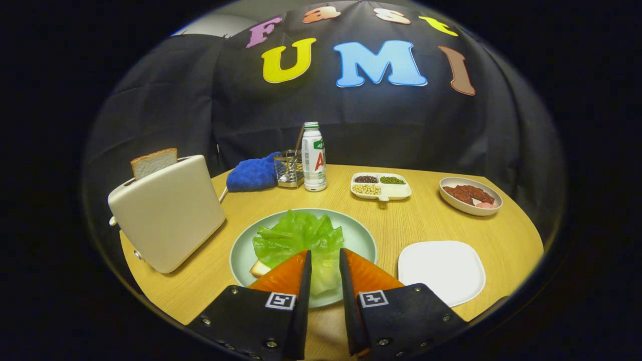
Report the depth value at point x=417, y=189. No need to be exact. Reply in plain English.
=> Point x=417, y=189 is at a depth of 16 inches.
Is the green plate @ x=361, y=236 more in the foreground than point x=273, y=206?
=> Yep
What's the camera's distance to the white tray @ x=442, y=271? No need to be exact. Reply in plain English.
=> The distance from the camera to the white tray @ x=442, y=271 is 6 inches.
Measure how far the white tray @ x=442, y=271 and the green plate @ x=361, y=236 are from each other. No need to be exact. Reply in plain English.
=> A straight line from the white tray @ x=442, y=271 to the green plate @ x=361, y=236 would be 5 inches long.
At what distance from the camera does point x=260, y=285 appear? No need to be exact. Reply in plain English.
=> The range from the camera to point x=260, y=285 is 3 inches.
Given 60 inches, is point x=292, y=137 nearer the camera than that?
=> Yep
